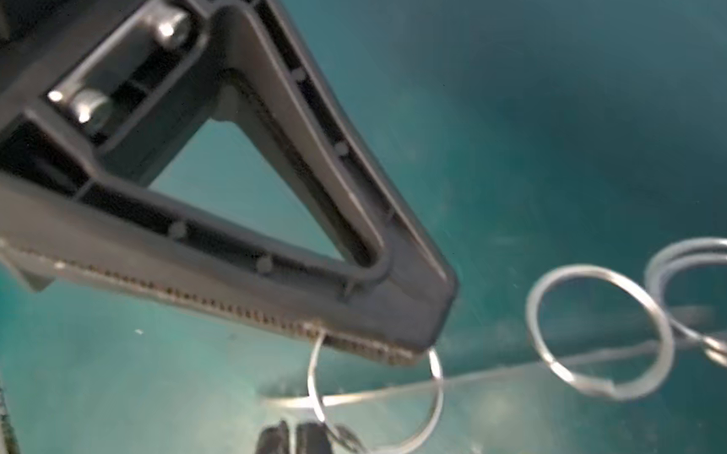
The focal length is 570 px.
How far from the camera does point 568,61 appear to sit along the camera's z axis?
0.830ft

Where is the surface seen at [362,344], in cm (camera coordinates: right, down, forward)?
(-0.1, 1.9, 11.0)

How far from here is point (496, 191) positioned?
0.249 m

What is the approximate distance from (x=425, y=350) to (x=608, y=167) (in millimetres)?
155

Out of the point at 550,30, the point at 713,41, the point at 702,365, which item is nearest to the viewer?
the point at 702,365

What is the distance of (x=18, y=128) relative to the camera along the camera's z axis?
0.272 feet

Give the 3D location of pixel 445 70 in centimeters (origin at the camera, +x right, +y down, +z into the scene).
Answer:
(3.8, -7.3, 27.7)

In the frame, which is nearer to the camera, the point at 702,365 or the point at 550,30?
the point at 702,365

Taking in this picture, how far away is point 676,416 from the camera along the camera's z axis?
20.6 cm

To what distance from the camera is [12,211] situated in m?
0.085

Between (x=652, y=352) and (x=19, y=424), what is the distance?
1.055 ft

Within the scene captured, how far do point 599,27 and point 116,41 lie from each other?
221 millimetres

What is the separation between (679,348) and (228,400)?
180 millimetres

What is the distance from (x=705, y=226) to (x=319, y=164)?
16.4cm

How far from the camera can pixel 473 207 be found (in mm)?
251

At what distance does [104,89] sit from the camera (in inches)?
3.74

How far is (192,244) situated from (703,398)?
0.176 metres

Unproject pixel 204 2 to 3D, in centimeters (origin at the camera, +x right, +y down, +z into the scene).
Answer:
(-3.1, -4.1, 10.2)

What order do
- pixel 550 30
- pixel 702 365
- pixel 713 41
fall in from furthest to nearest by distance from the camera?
pixel 550 30
pixel 713 41
pixel 702 365

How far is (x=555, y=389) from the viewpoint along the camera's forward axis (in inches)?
8.70

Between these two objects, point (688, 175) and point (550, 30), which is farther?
point (550, 30)

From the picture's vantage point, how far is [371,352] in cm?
11.3
